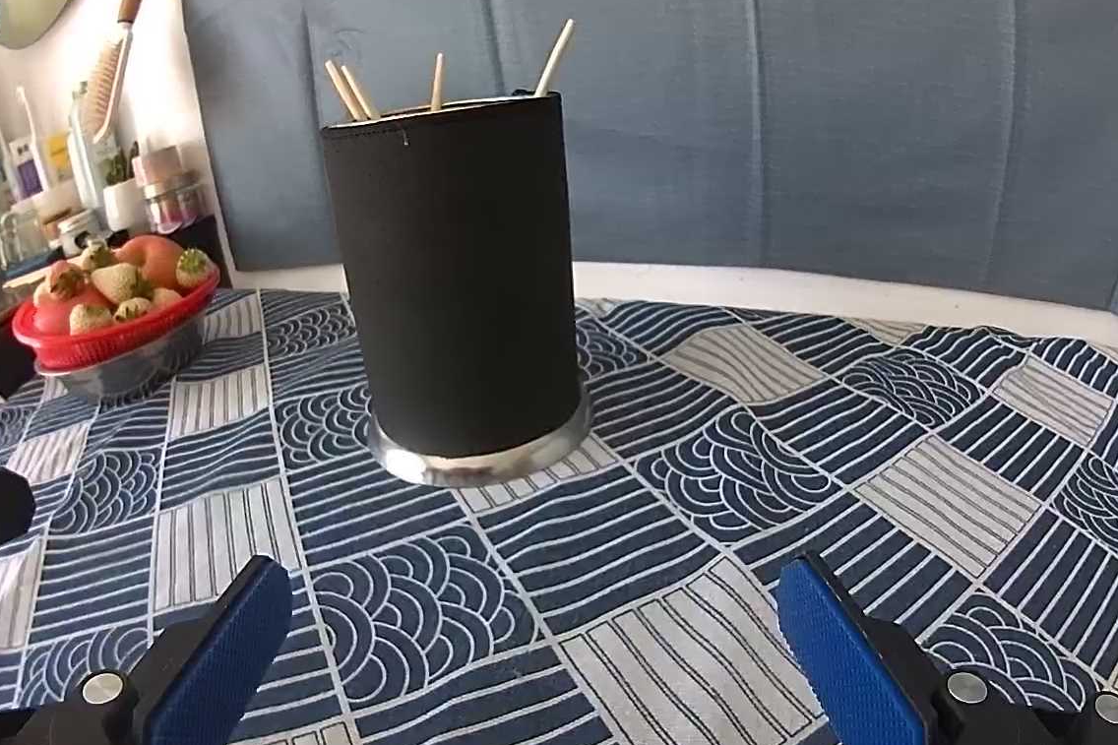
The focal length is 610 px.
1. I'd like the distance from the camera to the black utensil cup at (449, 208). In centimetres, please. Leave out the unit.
21.9
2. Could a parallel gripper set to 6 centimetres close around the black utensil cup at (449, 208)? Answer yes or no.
no
